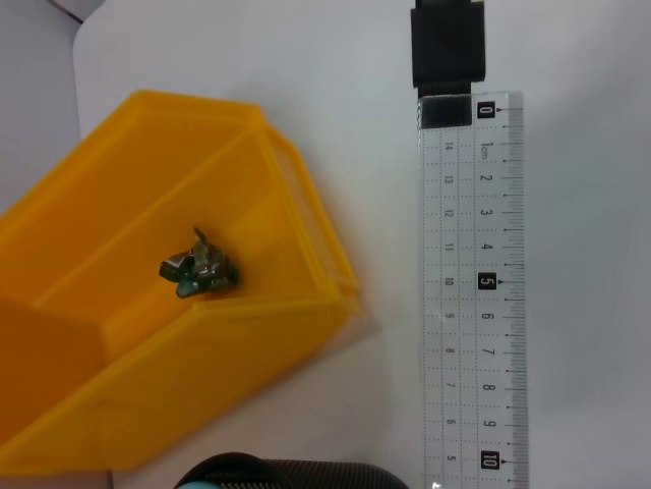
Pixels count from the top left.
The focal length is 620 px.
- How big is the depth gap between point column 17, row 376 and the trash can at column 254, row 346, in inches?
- 2.7 inches
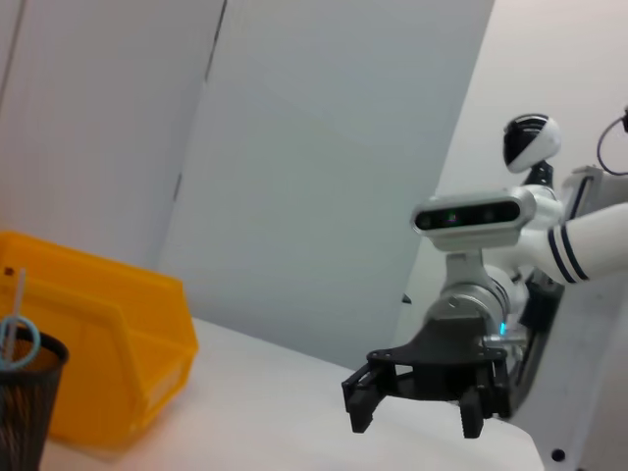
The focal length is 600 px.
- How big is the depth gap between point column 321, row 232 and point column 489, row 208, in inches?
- 18.8 inches
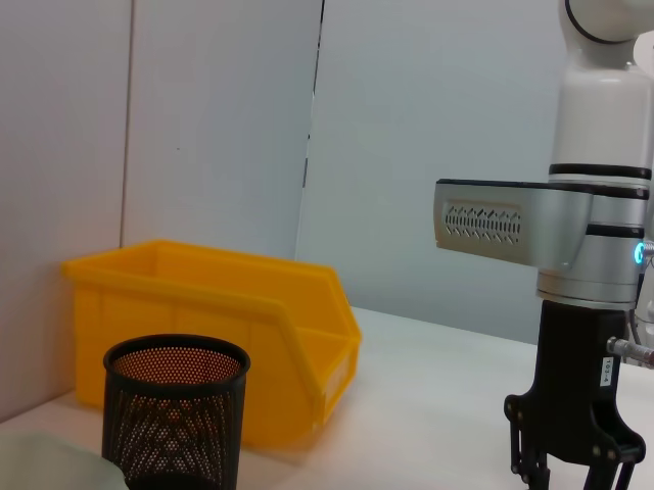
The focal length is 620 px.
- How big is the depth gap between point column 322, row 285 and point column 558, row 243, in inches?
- 8.7 inches
